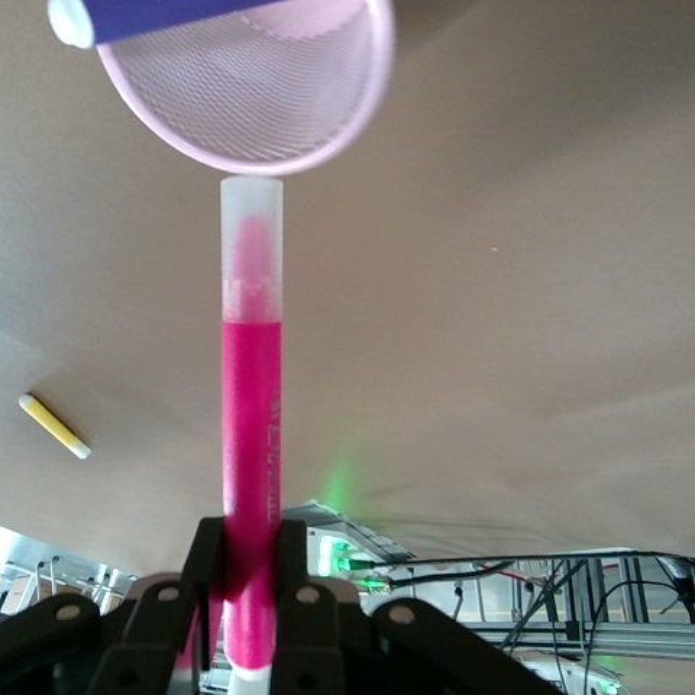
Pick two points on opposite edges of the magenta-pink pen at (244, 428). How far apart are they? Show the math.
True span ≈ 1.4 cm
Edges: (223, 428), (280, 428)
Span in pixels = 280 − 223 = 57 px
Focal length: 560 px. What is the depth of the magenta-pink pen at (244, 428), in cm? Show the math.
Depth = focal length × true span ÷ span in pixels = 560 × 1.4 ÷ 57 = 13.8 cm
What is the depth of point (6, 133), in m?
0.33
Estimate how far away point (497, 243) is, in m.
0.33
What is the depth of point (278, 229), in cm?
13.8
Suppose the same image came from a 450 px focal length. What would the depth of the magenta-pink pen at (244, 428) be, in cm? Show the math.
Depth = focal length × true span ÷ span in pixels = 450 × 1.4 ÷ 57 = 11.1 cm
